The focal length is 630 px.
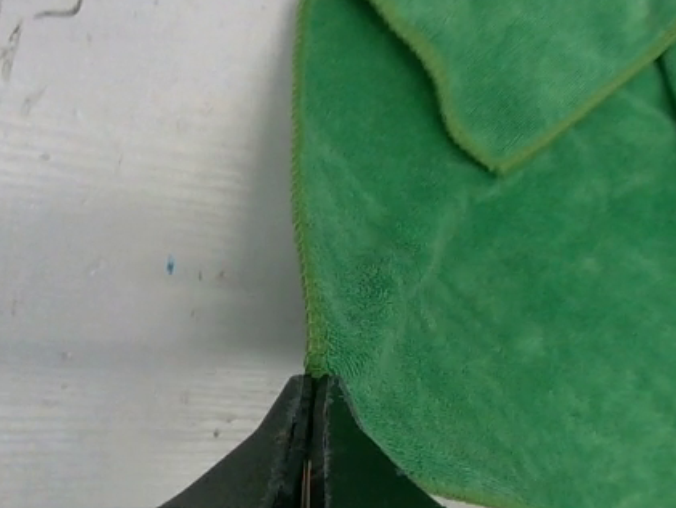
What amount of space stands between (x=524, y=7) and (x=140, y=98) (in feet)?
0.49

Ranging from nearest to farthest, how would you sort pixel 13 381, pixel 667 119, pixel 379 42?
pixel 13 381 → pixel 379 42 → pixel 667 119

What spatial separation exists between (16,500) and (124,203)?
108mm

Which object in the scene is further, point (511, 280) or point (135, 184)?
point (511, 280)

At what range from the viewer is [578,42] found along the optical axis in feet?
0.82

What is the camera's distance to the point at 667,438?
27.4cm

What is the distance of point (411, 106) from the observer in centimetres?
24.1

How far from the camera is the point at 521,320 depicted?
0.26 meters

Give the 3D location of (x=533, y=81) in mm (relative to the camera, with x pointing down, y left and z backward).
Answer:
(-68, -77, -246)

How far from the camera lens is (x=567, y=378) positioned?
0.26 meters

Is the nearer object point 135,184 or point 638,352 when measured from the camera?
point 135,184

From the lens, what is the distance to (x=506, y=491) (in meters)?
0.25

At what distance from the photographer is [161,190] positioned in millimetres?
220

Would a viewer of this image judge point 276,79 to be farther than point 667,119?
No

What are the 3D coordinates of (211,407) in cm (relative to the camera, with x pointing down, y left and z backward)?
(5.6, 4.6, -22.8)

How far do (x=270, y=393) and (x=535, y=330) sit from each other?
0.368 feet

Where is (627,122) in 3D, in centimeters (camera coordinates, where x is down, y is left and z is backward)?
(-5.5, -12.3, -26.4)

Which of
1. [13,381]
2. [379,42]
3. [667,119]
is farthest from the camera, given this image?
[667,119]

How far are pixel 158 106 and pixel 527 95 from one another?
0.456ft

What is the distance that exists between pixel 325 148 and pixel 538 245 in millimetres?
98

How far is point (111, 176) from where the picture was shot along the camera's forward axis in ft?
0.71

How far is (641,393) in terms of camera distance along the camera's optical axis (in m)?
0.27
